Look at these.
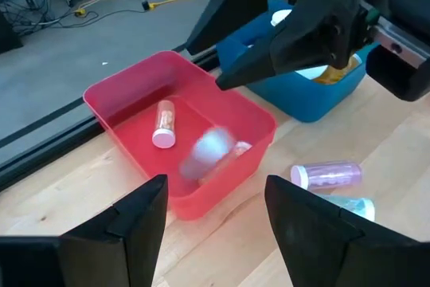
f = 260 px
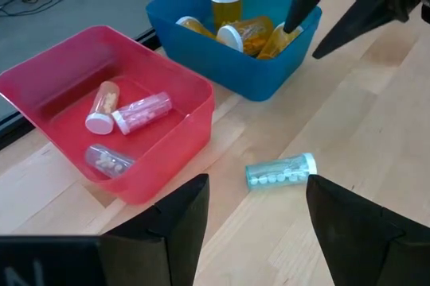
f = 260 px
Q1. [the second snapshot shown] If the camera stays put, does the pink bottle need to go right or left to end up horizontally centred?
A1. Right

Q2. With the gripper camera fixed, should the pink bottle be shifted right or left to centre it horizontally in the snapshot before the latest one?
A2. Left

